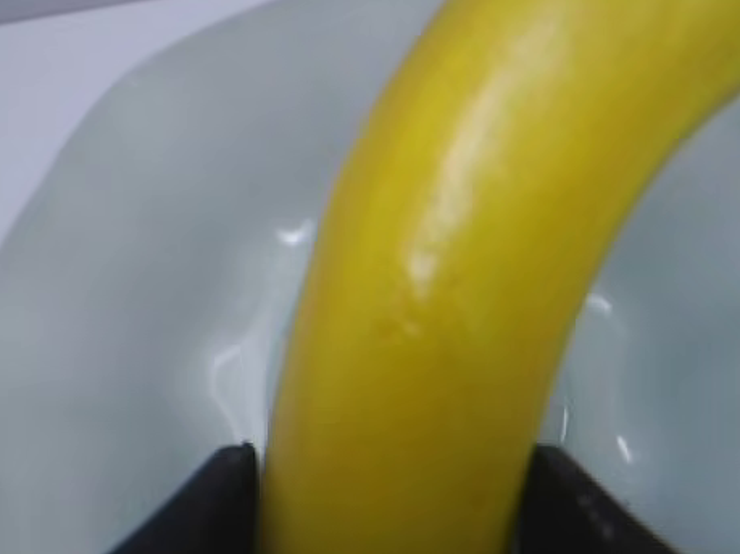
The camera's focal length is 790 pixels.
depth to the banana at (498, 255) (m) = 0.088
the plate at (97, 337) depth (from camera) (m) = 0.214
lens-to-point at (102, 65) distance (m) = 0.289
